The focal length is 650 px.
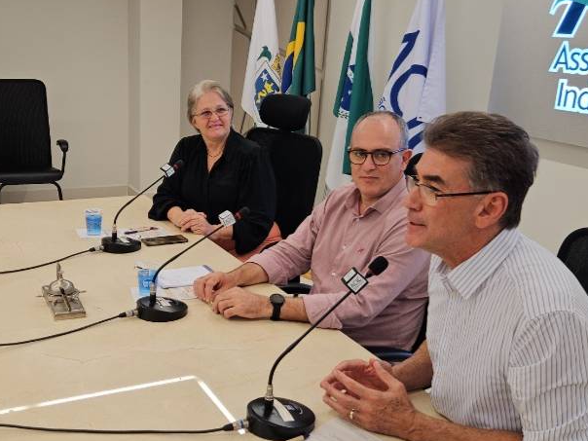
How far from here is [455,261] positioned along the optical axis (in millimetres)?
1395

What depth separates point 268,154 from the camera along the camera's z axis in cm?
298

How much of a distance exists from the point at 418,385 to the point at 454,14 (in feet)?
8.93

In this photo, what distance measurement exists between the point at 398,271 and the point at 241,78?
14.7 ft

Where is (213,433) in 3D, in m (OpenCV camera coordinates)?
(-0.15, 0.41, 1.23)

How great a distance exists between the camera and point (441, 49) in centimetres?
362

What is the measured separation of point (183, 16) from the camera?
19.1 ft

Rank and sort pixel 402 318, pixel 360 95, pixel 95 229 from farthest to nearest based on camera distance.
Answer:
pixel 360 95 → pixel 95 229 → pixel 402 318

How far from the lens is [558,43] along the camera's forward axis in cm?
314

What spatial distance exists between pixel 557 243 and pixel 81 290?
2.27 meters

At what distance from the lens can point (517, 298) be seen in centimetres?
125

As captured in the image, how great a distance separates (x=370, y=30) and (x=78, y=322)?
2.90m

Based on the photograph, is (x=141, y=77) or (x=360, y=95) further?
(x=141, y=77)

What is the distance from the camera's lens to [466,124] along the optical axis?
1.31 meters

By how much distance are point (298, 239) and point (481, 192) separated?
106cm

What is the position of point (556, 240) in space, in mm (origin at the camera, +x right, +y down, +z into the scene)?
(1213, 99, 3206)

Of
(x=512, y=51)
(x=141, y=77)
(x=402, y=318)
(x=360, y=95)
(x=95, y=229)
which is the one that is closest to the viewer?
(x=402, y=318)

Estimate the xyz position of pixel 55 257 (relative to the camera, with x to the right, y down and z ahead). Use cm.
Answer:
(-82, 13, 217)

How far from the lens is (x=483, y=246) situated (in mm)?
1350

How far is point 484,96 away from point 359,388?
2611mm

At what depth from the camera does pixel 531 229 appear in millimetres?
3317

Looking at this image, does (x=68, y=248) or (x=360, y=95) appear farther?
(x=360, y=95)

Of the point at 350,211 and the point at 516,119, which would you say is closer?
the point at 350,211
